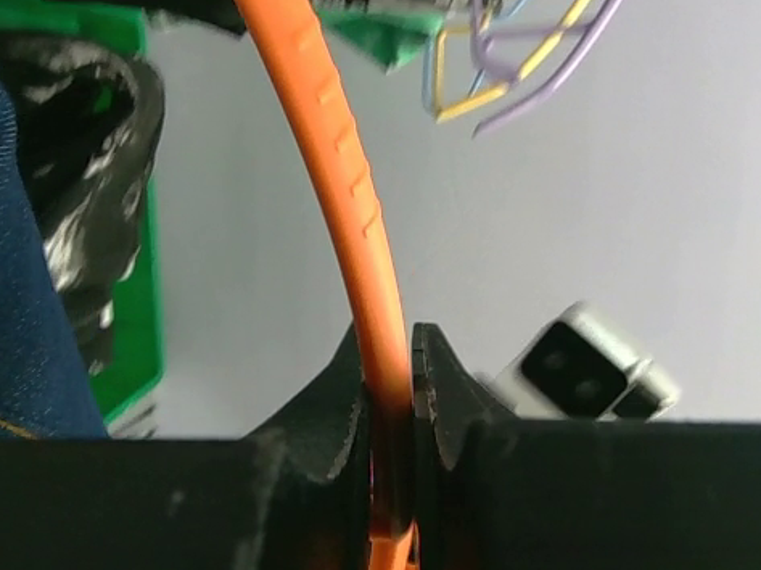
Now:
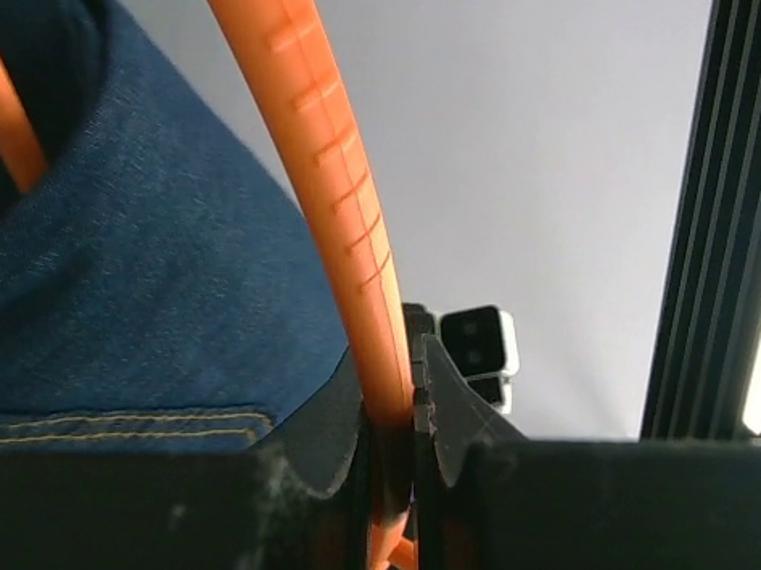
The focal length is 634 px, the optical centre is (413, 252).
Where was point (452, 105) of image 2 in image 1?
[688, 229]
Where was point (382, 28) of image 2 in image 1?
[602, 141]
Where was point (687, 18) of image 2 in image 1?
out of view
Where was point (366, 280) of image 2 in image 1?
moved
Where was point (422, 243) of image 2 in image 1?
hidden
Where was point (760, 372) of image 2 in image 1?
out of view
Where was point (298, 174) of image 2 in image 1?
moved
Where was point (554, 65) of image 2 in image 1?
out of view
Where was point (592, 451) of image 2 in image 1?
on the gripper
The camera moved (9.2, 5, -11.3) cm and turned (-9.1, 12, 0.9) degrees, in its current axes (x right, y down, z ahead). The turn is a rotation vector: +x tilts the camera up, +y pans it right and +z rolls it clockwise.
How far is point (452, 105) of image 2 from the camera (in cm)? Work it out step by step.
Match in image 1: (688, 229)
Lens distortion: small
With the camera's turn undone = (688, 229) rotated by (9.1, -12, -0.9) degrees = (544, 128)
Parallax in x = 544 - 452 = 92 px
Pixels from centre = 544 - 413 = 131 px
Depth = (focal length × move right - pixels from centre × move ahead) / parallax = (634 × 9.2 - 131 × (-11.3)) / 92 = (5832.8 - (-1480.3)) / 92 = 7313.1 / 92 = 79.5 cm
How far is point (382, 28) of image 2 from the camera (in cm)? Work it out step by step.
Match in image 1: (602, 141)
Lens distortion: small
With the camera's turn undone = (602, 141) rotated by (9.1, -12, -0.9) degrees = (466, 38)
Parallax in x = 466 - 382 = 84 px
Pixels from centre = 466 - 413 = 53 px
Depth = (focal length × move right - pixels from centre × move ahead) / parallax = (634 × 9.2 - 53 × (-11.3)) / 84 = (5832.8 - (-598.9)) / 84 = 6431.7 / 84 = 76.6 cm
